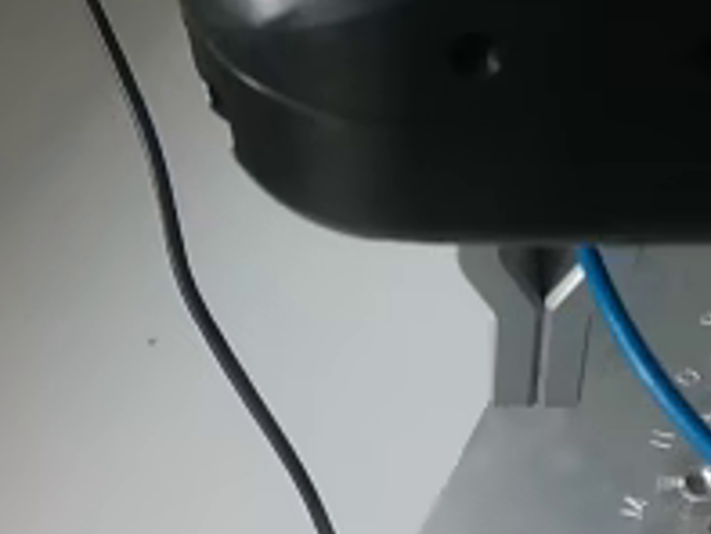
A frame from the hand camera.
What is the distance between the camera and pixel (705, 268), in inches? Looks like 11.6in.
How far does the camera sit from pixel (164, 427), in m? Depth: 1.333m.
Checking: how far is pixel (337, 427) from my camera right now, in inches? The camera is 47.1in from pixel (337, 427).
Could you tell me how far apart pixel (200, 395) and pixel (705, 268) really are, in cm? Looks like 110.5cm.
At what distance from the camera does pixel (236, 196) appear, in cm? Looks like 156.7cm.
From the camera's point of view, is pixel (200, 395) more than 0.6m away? yep
